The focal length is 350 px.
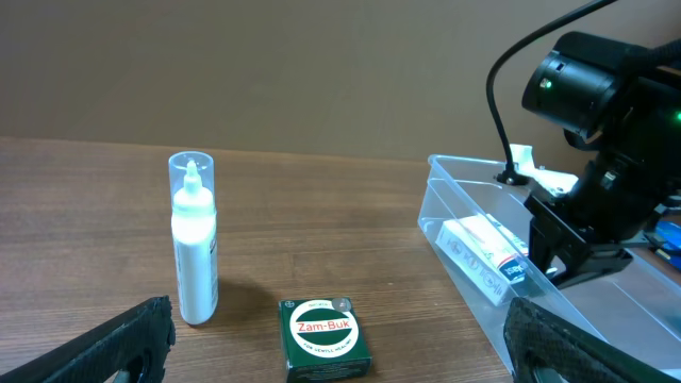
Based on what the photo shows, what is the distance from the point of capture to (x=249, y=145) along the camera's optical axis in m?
0.59

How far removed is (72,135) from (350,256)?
46.3 centimetres

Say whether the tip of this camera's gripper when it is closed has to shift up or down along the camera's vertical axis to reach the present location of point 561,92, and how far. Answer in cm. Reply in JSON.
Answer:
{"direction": "up", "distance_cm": 11.0}

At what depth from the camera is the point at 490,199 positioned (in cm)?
49.1

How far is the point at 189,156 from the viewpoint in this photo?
9.83 inches

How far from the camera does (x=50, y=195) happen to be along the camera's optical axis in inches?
15.78

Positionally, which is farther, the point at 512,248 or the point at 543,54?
the point at 543,54

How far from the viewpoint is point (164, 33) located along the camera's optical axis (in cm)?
47.8

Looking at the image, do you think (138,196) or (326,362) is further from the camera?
(138,196)

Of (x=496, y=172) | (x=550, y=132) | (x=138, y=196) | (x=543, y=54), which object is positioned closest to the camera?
(x=138, y=196)

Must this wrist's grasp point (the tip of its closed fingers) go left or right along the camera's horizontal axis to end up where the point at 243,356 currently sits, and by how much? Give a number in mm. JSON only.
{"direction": "left", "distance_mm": 77}

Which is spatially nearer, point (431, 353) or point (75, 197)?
point (431, 353)

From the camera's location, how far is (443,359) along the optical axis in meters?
0.30

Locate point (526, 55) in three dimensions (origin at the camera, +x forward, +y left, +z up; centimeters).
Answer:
(62.9, -33.8, 25.1)

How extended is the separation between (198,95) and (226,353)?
1.325 ft

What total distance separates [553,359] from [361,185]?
0.49 m

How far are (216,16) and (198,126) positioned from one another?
0.552 feet

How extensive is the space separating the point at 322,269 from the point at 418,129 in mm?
388

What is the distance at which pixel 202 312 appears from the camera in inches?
11.04

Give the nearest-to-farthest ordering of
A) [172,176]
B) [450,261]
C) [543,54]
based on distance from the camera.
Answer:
[172,176] → [450,261] → [543,54]

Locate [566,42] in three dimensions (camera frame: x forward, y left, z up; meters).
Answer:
(0.261, -0.172, 0.115)

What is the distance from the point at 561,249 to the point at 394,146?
1.371ft

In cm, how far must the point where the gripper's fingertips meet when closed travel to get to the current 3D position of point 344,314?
20.9

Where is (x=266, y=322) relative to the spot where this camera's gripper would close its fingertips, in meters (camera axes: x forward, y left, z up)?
(0.207, 0.065, -0.080)

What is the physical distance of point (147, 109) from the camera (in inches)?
20.64

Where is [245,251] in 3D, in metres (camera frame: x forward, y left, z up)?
(0.377, 0.106, -0.064)

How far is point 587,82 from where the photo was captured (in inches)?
9.68
